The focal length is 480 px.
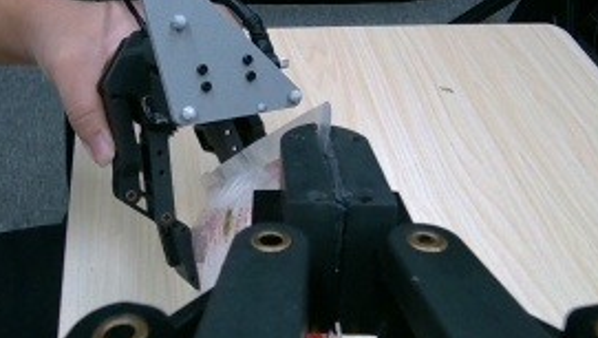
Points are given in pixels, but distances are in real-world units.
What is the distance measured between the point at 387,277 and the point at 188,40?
0.464 feet

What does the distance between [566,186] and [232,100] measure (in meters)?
0.390

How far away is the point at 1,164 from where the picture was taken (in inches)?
41.76

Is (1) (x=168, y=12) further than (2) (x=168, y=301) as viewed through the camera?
No

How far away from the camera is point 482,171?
463 mm

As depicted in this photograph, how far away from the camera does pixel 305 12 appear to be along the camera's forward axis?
59.20 inches

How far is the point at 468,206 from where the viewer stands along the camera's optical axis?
437 mm

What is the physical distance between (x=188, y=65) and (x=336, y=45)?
0.373 metres

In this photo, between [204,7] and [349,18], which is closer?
[204,7]

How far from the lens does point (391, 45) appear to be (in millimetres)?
553

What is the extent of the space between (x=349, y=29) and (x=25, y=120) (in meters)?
0.932

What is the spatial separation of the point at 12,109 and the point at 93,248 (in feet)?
3.237

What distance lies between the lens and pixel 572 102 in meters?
0.542

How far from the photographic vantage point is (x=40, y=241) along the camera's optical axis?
1.439ft

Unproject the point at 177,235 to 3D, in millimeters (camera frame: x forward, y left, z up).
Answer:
(255, 65, -35)

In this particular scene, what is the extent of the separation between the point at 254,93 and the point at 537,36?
530 mm

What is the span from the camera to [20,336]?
383mm

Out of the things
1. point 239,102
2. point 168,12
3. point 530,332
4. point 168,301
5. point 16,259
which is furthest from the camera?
point 16,259

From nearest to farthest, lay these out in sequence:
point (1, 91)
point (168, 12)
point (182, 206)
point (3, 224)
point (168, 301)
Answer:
1. point (168, 12)
2. point (168, 301)
3. point (182, 206)
4. point (3, 224)
5. point (1, 91)

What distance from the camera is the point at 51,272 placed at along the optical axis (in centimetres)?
41.7

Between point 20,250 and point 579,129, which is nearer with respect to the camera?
point 20,250

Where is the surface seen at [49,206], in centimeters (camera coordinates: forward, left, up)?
(102.6, 54.3, -8.2)

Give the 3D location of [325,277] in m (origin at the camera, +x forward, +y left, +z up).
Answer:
(0.086, -0.005, -0.019)
